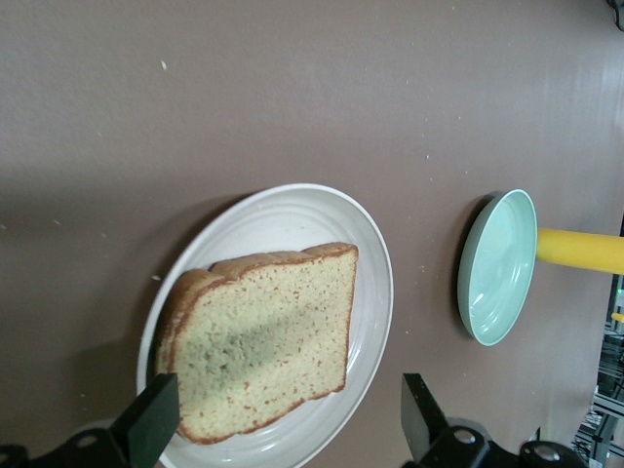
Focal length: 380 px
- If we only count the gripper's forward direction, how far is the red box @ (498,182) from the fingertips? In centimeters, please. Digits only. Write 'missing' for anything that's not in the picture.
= missing
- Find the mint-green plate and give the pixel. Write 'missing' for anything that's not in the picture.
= (497,268)
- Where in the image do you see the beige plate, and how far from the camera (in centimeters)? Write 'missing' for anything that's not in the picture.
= (375,283), 30.7 centimetres
